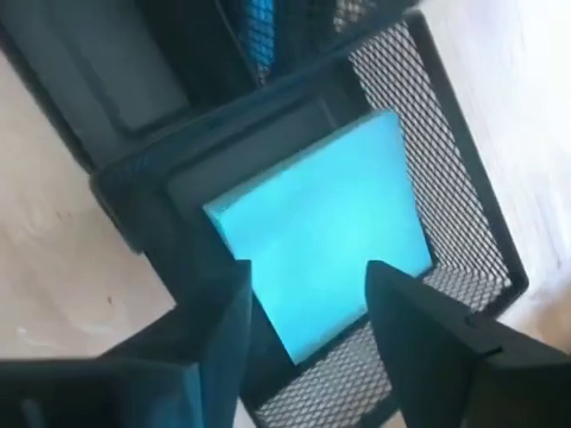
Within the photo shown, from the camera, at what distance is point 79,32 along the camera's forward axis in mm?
122

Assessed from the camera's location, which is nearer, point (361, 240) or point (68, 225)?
point (68, 225)

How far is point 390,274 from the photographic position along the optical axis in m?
0.09

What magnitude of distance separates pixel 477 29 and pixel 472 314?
0.17 m

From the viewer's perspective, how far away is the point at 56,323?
126mm

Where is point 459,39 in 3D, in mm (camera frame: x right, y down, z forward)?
(82, -82, 181)

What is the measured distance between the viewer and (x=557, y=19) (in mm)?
204

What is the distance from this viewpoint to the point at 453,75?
7.12 inches

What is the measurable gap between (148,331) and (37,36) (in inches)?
4.19

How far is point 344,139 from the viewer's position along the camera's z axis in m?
0.14

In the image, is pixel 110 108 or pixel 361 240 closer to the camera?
pixel 110 108

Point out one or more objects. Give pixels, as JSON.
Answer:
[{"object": "square notepad", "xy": [325, 233]}]

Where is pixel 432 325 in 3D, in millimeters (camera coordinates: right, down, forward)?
(27, 20, 70)

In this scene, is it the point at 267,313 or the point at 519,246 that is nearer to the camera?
the point at 267,313

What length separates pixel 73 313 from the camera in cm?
12.8

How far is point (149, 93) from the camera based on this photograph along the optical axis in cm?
13.1

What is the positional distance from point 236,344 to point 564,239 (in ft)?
0.71

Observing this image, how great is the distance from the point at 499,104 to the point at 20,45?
203 millimetres
